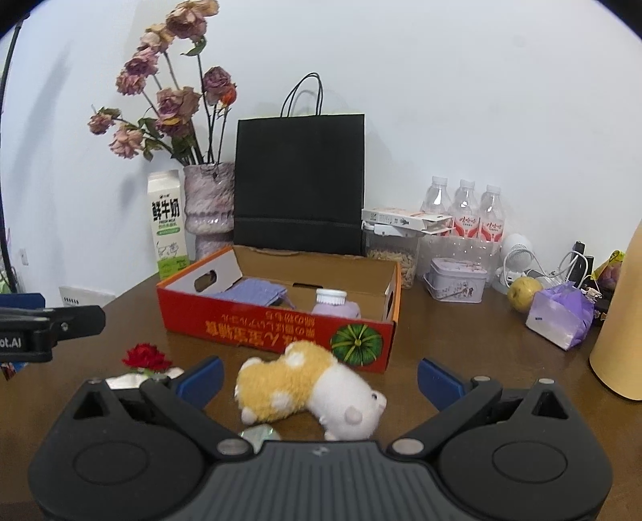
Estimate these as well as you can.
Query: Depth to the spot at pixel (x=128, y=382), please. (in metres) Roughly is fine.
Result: Roughly 0.28 metres from the viewpoint.
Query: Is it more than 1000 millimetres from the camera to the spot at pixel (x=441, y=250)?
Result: no
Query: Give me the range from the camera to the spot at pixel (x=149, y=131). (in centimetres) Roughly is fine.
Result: Around 50 centimetres.
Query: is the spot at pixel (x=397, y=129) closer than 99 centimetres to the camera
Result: yes
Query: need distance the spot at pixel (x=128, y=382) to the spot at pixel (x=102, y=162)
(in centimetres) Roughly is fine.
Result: Somewhere around 79 centimetres.
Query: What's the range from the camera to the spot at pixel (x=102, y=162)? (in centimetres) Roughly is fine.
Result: I'd estimate 68 centimetres.
